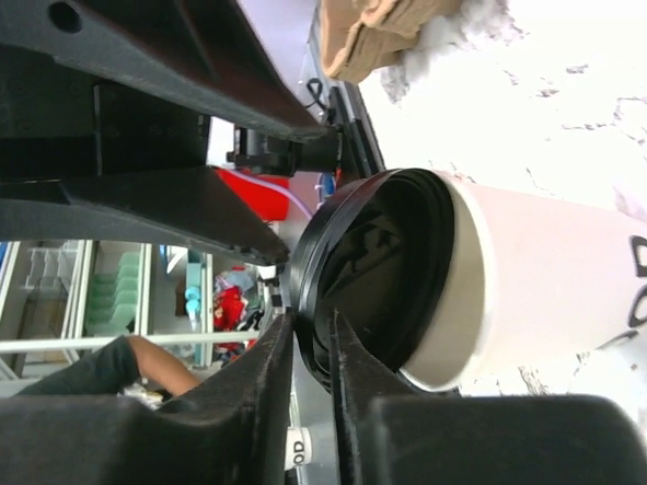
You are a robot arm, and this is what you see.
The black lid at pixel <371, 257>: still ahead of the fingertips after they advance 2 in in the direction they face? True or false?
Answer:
False.
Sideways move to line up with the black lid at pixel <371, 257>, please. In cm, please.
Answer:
2.2 cm right.
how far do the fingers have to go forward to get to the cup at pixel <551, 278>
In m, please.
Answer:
0.008 m.
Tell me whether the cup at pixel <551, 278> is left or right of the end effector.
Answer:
Right.
